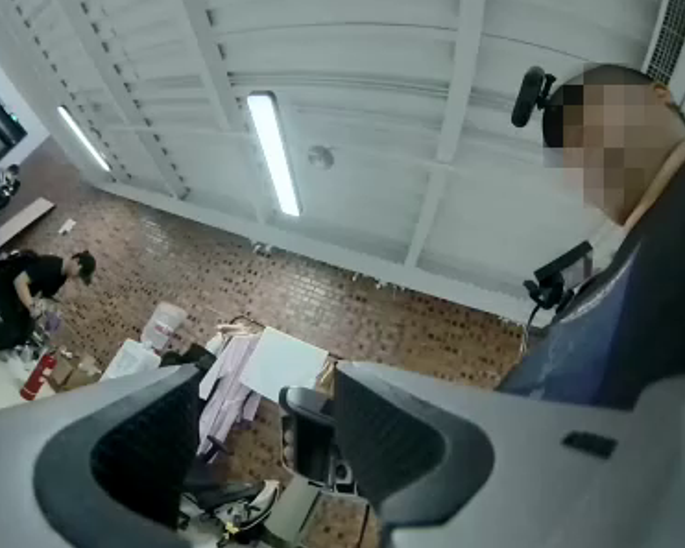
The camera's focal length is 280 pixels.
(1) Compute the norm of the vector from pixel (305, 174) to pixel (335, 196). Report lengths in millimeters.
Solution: 367 mm.
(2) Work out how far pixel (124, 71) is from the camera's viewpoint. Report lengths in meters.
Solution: 1.788 m.
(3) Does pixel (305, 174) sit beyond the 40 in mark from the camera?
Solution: Yes.
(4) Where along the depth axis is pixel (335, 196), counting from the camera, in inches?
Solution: 106.2 in.
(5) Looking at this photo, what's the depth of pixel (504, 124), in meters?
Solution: 1.598 m.
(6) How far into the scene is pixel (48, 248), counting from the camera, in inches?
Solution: 117.0 in.
